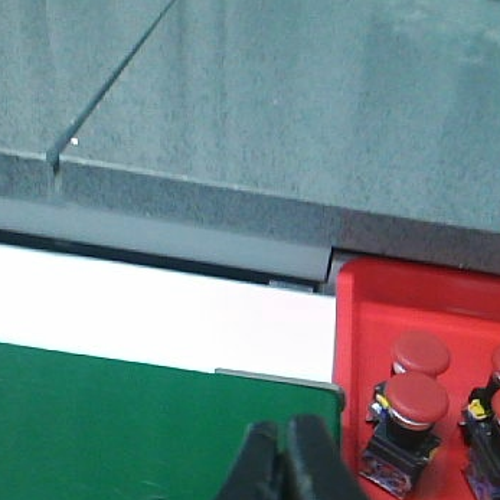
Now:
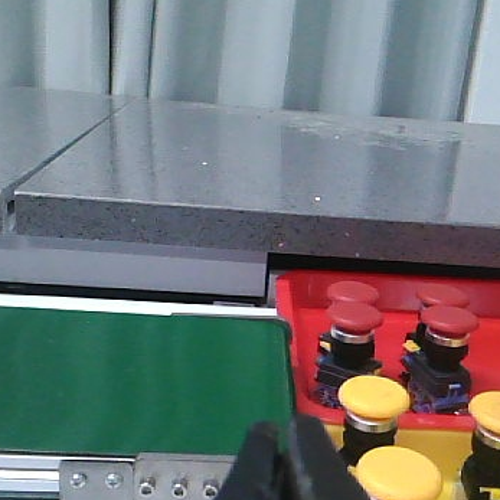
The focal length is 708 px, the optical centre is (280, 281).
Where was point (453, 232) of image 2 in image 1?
out of view
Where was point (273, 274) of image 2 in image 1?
[336, 260]
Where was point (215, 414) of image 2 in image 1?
out of view
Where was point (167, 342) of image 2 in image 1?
[207, 422]
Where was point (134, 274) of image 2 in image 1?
[187, 247]
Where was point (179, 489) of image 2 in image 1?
out of view
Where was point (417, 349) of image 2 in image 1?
[482, 417]
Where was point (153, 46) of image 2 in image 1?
out of view
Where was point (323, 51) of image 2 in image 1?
out of view
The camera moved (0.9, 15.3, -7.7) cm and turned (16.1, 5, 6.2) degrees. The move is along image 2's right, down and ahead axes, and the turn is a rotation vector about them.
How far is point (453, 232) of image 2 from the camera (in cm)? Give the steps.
In image 1: out of view, so can't triangulate
Depth by eye ≈ 62.2 cm
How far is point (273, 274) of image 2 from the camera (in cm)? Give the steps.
In image 1: (336, 260)
Lens distortion: small
With the camera's turn undone = (336, 260) rotated by (-16.1, -5, -6.2) degrees = (283, 459)
Parallax in y = 459 − 274 = 185 px
Pixels from centre = 459 − 281 = 178 px
Depth = (focal length × move down − pixels from centre × move ahead) / parallax = (708 × 15.3 − 178 × (-7.7)) / 185 = (10832.4 − (-1370.6)) / 185 = 12203 / 185 = 66.0 cm
